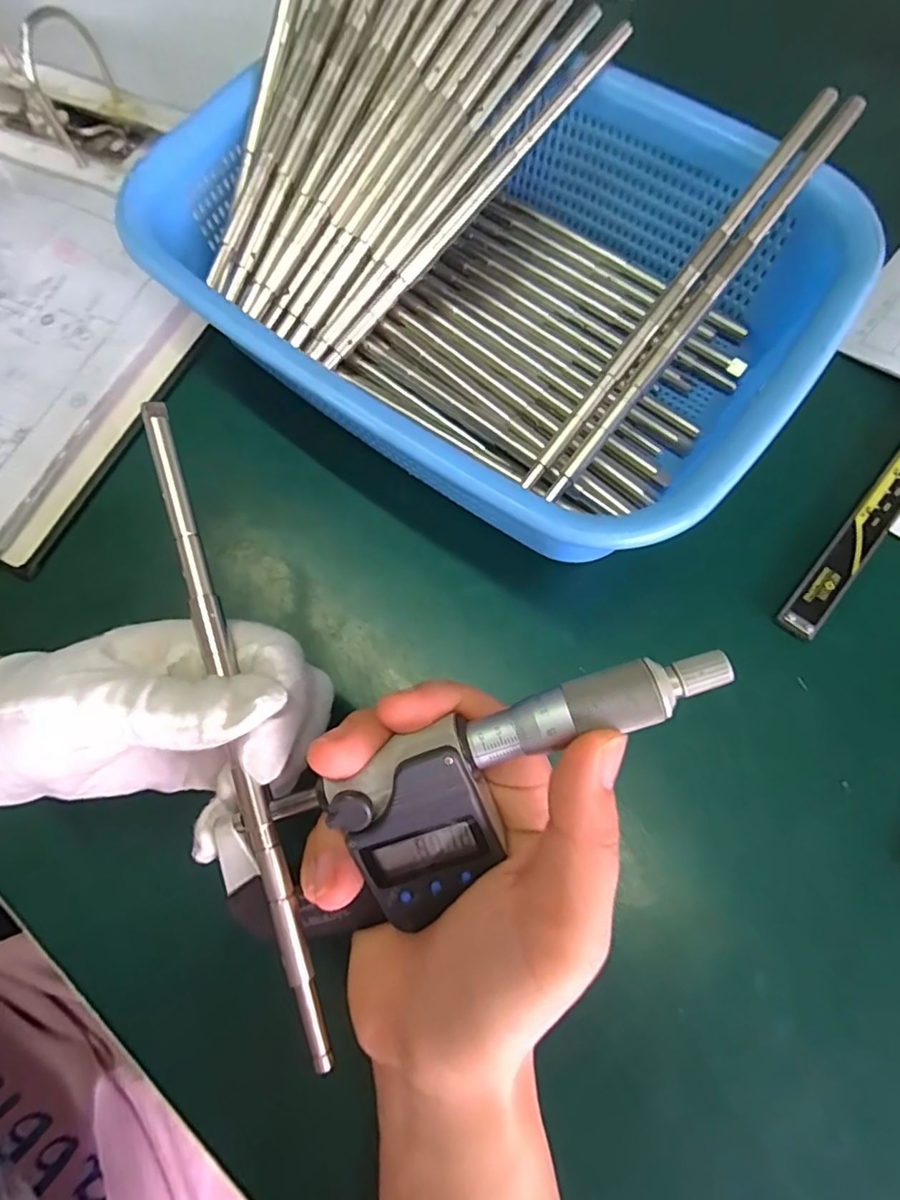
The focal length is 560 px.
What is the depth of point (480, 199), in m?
0.260
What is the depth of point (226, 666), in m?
0.176
